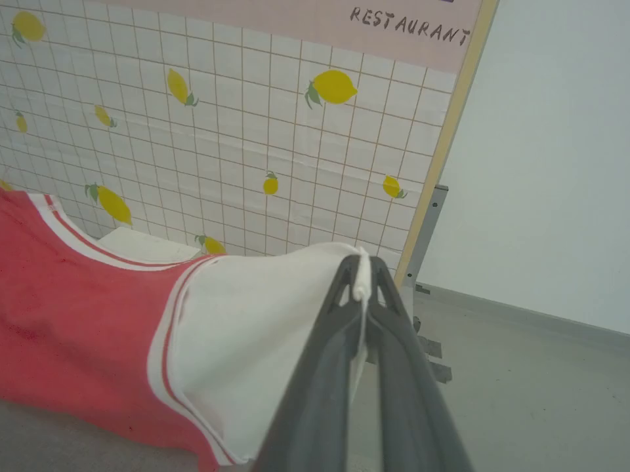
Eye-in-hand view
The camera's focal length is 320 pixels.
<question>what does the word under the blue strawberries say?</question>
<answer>there aren't any blue strawberries, the fruit pictured are yellow lemons.</answer>
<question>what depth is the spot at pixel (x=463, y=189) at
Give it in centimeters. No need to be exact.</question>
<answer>~72 cm</answer>
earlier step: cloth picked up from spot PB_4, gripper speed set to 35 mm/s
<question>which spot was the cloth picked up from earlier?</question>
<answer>it was picked up from spot PB_4.</answer>
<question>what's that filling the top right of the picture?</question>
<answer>that's a plain, pale wall.</answer>
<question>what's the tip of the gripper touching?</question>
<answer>the gripper's tip is on the edge of a piece of fabric.</answer>
